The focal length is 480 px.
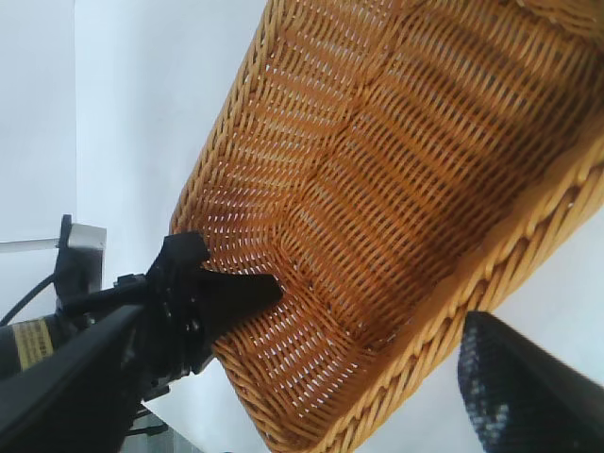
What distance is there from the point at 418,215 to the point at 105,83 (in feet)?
1.56

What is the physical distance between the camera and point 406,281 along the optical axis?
0.29m

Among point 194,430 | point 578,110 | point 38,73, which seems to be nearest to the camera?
point 578,110

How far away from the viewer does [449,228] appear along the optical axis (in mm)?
275

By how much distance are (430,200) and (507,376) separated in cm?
19.4

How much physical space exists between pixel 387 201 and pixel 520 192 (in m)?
0.08

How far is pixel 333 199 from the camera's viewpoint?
1.100 feet

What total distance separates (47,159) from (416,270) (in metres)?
0.62

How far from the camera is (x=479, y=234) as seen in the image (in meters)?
0.26

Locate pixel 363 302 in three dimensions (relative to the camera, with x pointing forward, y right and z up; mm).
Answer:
(316, 38, -57)

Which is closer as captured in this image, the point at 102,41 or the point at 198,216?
the point at 198,216

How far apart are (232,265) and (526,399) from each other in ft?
0.88

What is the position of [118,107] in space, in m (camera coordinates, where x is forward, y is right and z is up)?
(0.582, -0.223, 0.130)

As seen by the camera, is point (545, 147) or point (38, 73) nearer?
point (545, 147)

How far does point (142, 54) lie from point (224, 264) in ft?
1.03

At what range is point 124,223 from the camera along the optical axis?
0.58 m

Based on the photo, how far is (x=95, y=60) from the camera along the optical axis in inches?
24.42

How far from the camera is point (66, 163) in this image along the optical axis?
730 millimetres

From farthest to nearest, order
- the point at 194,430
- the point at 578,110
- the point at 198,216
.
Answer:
the point at 194,430, the point at 198,216, the point at 578,110

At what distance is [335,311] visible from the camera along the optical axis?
0.33 m

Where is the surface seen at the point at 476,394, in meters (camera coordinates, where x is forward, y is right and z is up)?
(0.112, 0.039, -0.041)

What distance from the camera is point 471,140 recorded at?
0.27m
